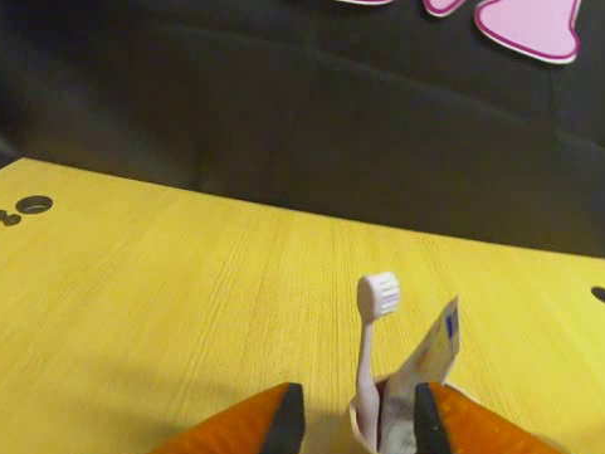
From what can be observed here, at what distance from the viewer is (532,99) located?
0.410 metres

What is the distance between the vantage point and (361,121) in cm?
45.2

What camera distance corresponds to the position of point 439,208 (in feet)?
1.713

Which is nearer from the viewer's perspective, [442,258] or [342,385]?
[342,385]

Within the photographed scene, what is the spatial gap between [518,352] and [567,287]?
20.7 cm

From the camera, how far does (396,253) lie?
500mm

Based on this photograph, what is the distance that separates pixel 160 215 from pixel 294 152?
19.2cm

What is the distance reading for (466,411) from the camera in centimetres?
11.2

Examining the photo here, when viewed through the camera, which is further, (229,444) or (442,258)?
(442,258)

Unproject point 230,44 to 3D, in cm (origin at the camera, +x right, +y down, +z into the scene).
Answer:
(-8.8, -22.8, 40.4)

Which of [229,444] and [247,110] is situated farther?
[247,110]

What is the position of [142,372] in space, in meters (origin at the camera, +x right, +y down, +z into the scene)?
(-0.127, 0.127, 0.277)

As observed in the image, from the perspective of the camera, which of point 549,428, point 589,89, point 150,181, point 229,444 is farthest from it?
point 150,181

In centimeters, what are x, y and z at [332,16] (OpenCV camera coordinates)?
(2.4, -25.6, 37.9)

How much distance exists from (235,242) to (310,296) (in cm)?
12.2

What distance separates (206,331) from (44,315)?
0.154 meters

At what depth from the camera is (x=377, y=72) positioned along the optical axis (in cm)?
41.3

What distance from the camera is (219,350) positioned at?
315mm

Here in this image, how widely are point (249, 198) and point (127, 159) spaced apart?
0.603ft

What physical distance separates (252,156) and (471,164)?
279 millimetres

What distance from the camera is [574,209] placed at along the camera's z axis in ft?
1.653

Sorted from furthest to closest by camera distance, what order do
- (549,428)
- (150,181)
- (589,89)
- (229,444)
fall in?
(150,181), (589,89), (549,428), (229,444)

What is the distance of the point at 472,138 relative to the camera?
0.451 meters
